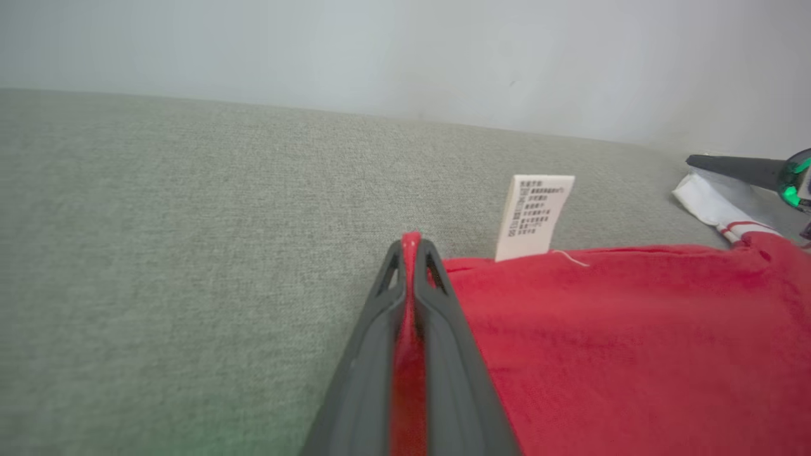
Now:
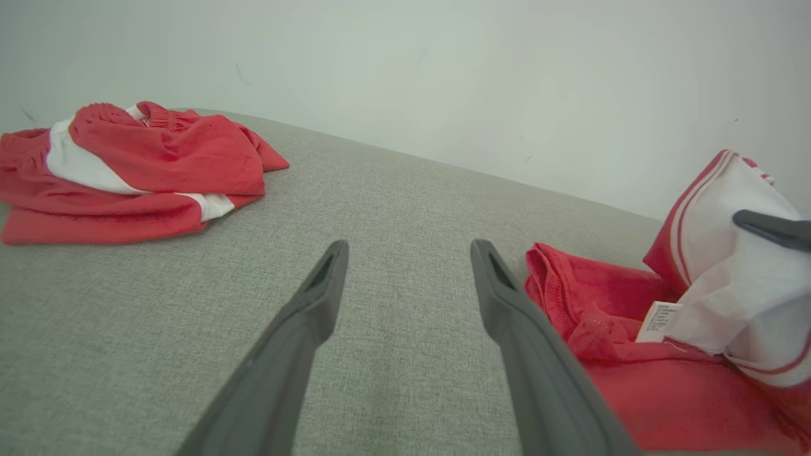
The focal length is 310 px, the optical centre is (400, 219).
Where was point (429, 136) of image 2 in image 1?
[361, 67]
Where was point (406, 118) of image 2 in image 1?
[314, 38]
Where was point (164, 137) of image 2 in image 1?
out of view
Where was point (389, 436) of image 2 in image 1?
out of view
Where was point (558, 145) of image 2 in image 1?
[554, 62]
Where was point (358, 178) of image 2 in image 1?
[195, 288]
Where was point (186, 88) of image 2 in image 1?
out of view
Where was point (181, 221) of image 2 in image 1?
out of view
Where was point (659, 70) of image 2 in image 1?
out of view
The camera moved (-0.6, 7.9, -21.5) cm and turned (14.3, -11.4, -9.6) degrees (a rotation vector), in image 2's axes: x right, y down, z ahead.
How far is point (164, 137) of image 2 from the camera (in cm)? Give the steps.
Same point in image 1: out of view, so can't triangulate
Estimated depth ≈ 20.8 cm
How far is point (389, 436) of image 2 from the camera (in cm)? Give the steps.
Same point in image 1: out of view, so can't triangulate
Estimated depth ≈ 14.2 cm
